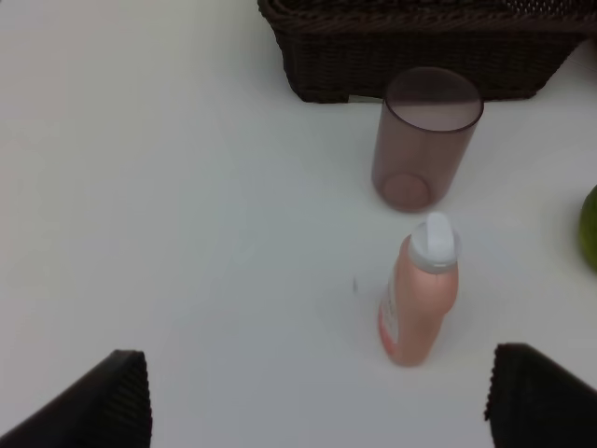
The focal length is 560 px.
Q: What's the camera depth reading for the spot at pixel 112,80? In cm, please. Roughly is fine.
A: About 54 cm.
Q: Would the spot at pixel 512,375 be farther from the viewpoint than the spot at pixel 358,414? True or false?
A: False.
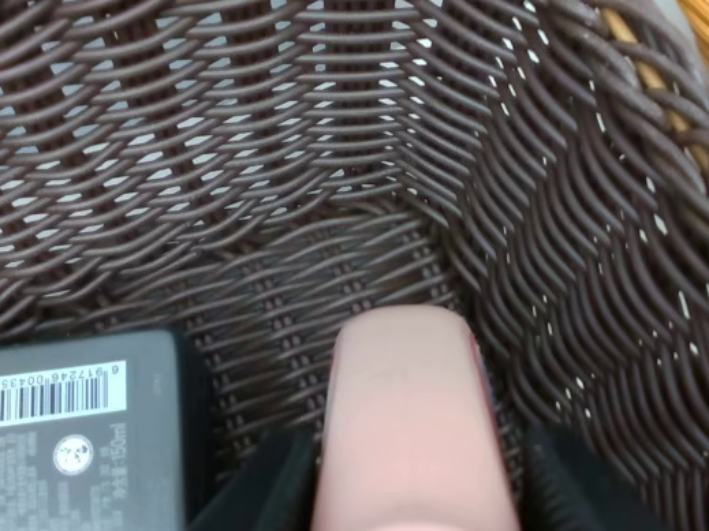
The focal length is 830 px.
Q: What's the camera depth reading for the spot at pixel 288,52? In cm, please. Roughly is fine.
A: About 19 cm.
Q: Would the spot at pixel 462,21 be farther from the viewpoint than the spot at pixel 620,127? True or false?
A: True.
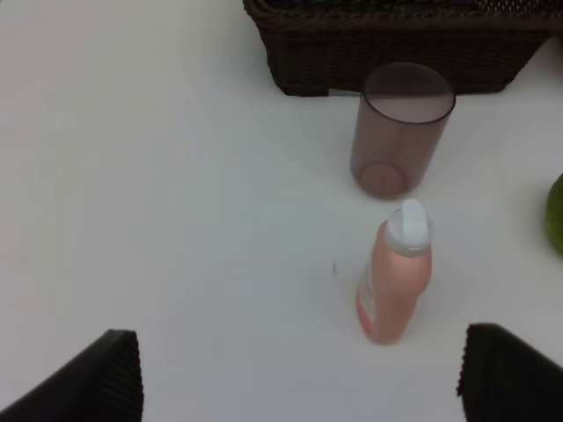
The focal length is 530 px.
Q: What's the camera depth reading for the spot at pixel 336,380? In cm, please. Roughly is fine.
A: About 38 cm.
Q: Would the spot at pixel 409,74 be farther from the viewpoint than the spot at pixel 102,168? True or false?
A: False.
